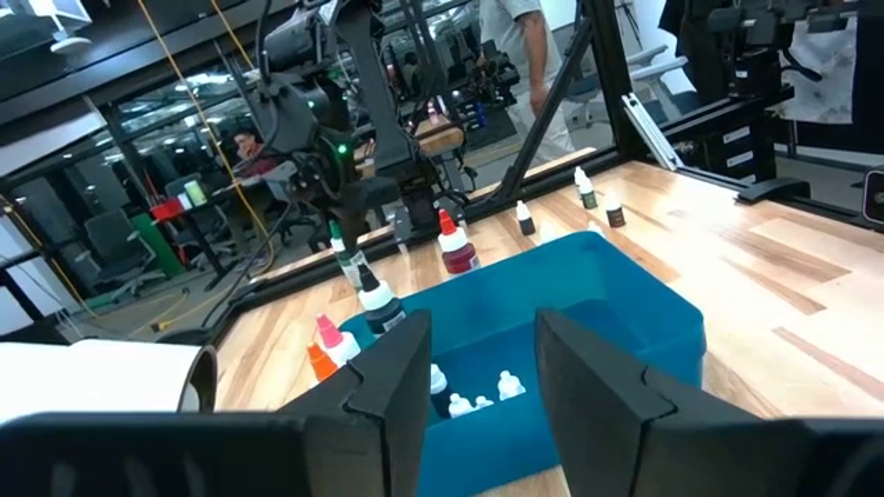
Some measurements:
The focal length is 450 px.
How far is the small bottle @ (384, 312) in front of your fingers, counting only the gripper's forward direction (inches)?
8

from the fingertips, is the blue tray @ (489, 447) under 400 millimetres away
yes

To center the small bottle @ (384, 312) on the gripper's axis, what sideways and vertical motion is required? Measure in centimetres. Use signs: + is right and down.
(-6, 11)

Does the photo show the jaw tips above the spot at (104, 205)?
no

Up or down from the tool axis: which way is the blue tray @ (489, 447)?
down

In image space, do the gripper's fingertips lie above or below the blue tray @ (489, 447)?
above

